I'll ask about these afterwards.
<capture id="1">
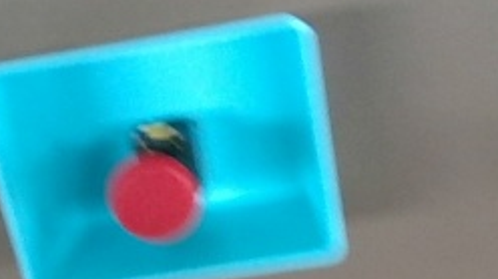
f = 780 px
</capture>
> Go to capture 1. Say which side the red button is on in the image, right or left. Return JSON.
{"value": "left"}
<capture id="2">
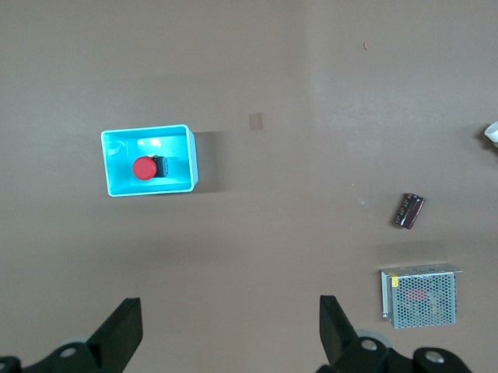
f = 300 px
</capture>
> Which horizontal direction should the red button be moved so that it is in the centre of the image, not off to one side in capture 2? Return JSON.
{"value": "right"}
